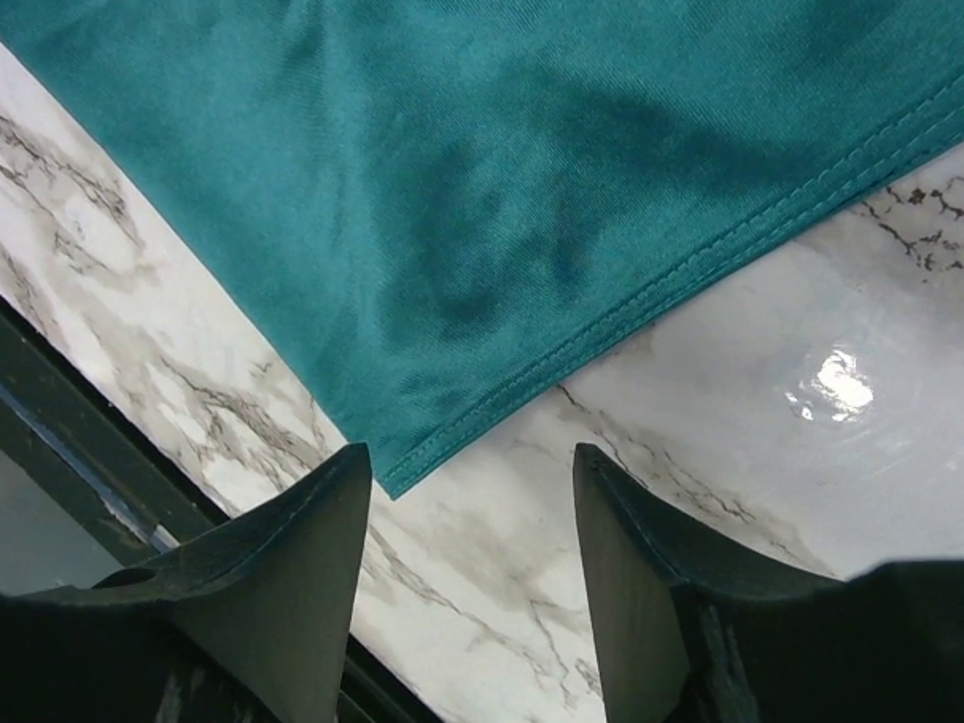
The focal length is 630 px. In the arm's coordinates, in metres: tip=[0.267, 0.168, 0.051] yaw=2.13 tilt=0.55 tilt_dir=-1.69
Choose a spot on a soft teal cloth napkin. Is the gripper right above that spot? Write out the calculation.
Soft teal cloth napkin: pixel (447, 191)
Spot straight below the gripper: (516, 401)
Gap right in the image ≈ -0.020 m
Gap up in the image ≈ 0.054 m
Image right, in the arm's axes = (cos(yaw), sin(yaw)) = (cos(2.13), sin(2.13)) = (-0.531, 0.848)
Image up, in the arm's axes = (-sin(yaw), cos(yaw)) = (-0.848, -0.531)
Move = gap right · image right + gap up · image up = -0.020 · (-0.531, 0.848) + 0.054 · (-0.848, -0.531) = (-0.035, -0.046) m
New position = tip + move = (0.267, 0.168) + (-0.035, -0.046) = (0.232, 0.122) m
Distance to move = √((-0.035)² + (-0.046)²) = 0.058 m
Lined up (within 0.02 m)? 0.058 ≥ 0.02, so no
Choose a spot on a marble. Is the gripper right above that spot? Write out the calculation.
Marble: pixel (812, 405)
Spot straight below the gripper: (516, 401)
Gap right in the image ≈ 0.070 m
Gap up in the image ≈ 0.013 m
Image right, in the arm's axes = (cos(yaw), sin(yaw)) = (cos(2.13), sin(2.13)) = (-0.531, 0.848)
Image up, in the arm's axes = (-sin(yaw), cos(yaw)) = (-0.848, -0.531)
Move = gap right · image right + gap up · image up = 0.070 · (-0.531, 0.848) + 0.013 · (-0.848, -0.531) = (-0.048, 0.052) m
New position = tip + move = (0.267, 0.168) + (-0.048, 0.052) = (0.219, 0.220) m
Distance to move = √((-0.048)² + 0.052²) = 0.071 m
Lined up (within 0.02 m)? 0.071 ≥ 0.02, so no
